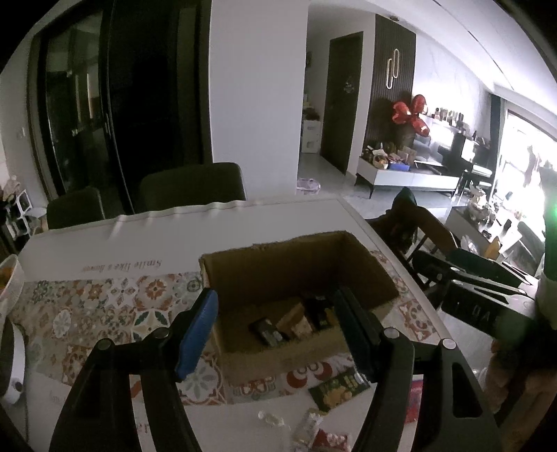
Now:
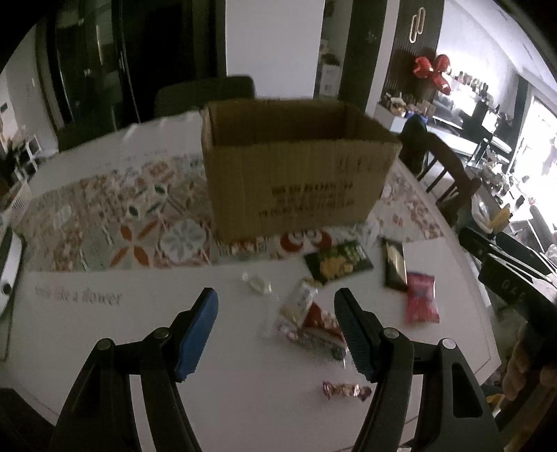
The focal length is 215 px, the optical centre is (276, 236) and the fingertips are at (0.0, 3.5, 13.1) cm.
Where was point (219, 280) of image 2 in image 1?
[237, 417]
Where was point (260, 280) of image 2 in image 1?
[274, 418]
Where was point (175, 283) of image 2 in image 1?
[197, 419]
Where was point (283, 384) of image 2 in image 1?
out of view
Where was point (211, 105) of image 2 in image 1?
[206, 259]
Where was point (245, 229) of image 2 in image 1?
[255, 371]
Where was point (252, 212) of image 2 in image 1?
[261, 358]
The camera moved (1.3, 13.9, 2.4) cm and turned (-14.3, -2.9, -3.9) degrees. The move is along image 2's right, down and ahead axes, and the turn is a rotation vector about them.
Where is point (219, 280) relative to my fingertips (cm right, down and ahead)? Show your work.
Same point in image 1: (237, 417)
Lens distortion: too large to triangulate
Depth ≈ 26.0 cm
Right of the camera ≈ -7.2 cm
Down from the camera ≈ 5.6 cm
From the fingertips = (right, down, depth) - fingertips = (-7.2, 5.6, 26.0) - (0.0, 3.5, 13.1) = (-7.2, 2.1, 12.9) cm
Would the fingertips close on that exact spot? no
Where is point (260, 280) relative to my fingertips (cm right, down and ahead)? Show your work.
Same point in image 1: (274, 418)
Lens distortion: too large to triangulate
Depth ≈ 25.4 cm
Right of the camera = (x - centre x) × depth / focal length = (260 - 276) × 25.4 / 215 = -1.9 cm
Down from the camera = (y - centre y) × depth / focal length = (280 - 236) × 25.4 / 215 = 5.2 cm
From the fingertips = (right, down, depth) - fingertips = (-1.9, 5.2, 25.4) - (0.0, 3.5, 13.1) = (-1.9, 1.7, 12.3) cm
Would the fingertips close on that exact spot? no
